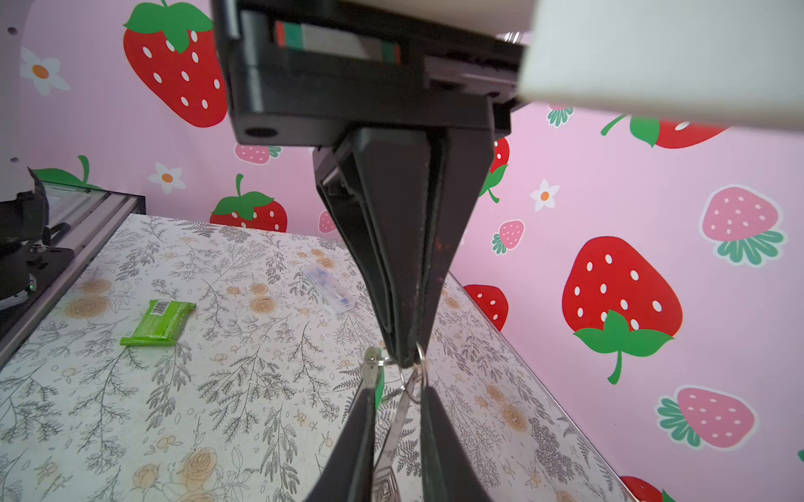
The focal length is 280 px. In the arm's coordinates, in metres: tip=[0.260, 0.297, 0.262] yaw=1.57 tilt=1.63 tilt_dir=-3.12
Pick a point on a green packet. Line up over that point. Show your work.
Green packet: pixel (158, 321)
Spot straight below the gripper: below the image
Offset right in the image ≈ -0.229 m
Offset up in the image ≈ 0.231 m
Image right, in the arm's axes = (cos(yaw), sin(yaw)) = (cos(1.57), sin(1.57)) = (0.001, 1.000)
Image up, in the arm's axes = (-sin(yaw), cos(yaw)) = (-1.000, 0.001)
Move = offset right * image right + offset up * image up = -0.229 * (0.001, 1.000) + 0.231 * (-1.000, 0.001) = (-0.231, -0.229) m
Goal = tip + move = (0.260, 0.297) + (-0.231, -0.229) = (0.029, 0.068) m
Length of the move = sqrt((-0.231)^2 + (-0.229)^2) = 0.325 m
Lined up before the move (within 0.02 m)? 0.325 >= 0.02, so no
